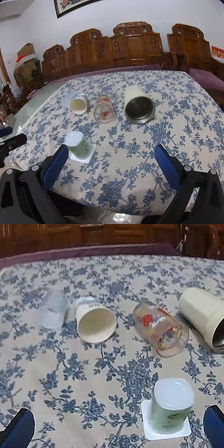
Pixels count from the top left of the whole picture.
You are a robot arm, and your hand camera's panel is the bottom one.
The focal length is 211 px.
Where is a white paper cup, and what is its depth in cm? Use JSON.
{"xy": [94, 320], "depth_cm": 36.5}
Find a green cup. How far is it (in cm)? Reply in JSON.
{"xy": [170, 405], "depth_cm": 22.1}
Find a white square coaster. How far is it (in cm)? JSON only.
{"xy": [152, 433], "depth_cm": 25.6}
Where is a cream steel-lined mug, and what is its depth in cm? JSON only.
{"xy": [214, 319], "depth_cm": 32.8}
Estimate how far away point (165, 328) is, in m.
0.324
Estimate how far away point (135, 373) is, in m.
0.333
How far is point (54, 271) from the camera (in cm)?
65.5
